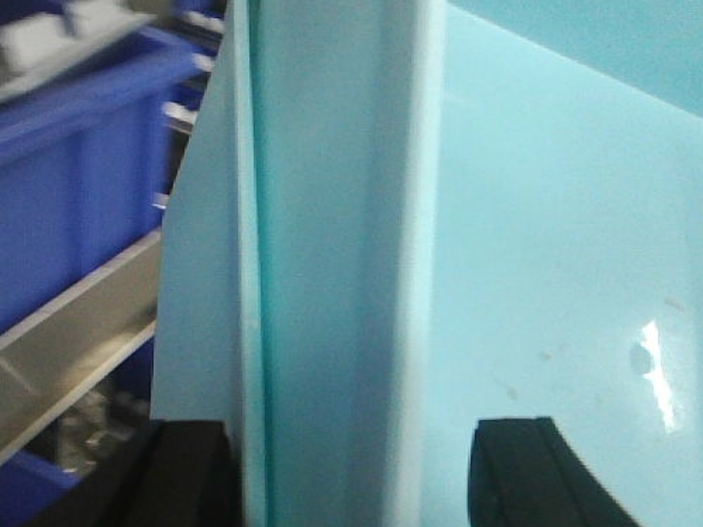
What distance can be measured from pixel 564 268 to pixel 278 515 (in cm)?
14.6

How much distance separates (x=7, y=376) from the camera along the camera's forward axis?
1.552 feet

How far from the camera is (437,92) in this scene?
9.4cm

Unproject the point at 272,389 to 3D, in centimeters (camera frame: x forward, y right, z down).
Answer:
(11.7, -1.3, 2.1)

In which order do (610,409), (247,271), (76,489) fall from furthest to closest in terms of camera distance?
(610,409) > (247,271) > (76,489)

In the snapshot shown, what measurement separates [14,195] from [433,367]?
0.320m

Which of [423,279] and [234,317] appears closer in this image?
[423,279]

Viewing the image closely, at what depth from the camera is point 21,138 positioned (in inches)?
15.41

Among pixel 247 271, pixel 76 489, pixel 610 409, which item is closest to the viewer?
pixel 76 489

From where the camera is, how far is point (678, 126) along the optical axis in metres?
0.258

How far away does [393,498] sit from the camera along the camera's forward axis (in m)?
0.085

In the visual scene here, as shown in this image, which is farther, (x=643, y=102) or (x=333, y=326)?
(x=643, y=102)

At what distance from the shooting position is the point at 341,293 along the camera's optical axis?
0.107 m

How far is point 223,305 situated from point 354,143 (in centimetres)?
5.2

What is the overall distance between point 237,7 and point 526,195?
0.364 feet

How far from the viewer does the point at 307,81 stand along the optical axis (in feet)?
0.419

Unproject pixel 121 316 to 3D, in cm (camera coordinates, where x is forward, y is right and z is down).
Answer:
(57.7, -19.1, 4.4)

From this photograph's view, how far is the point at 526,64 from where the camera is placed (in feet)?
0.797

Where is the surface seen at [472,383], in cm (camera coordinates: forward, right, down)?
(20.7, 3.6, 3.6)

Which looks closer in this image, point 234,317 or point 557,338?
point 234,317

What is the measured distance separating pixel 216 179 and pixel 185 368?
55mm

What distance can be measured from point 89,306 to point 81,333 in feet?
0.071

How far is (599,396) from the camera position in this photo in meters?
0.217
